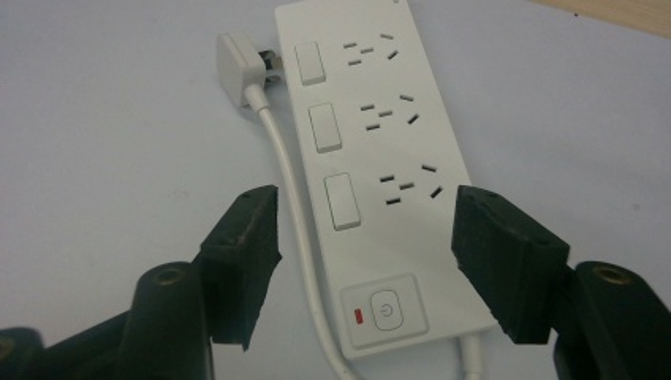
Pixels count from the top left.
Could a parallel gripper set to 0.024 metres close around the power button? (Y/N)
Y.
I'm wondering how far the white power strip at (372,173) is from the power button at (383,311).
The actual distance between the power button and the white power strip is close to 0.07 metres.
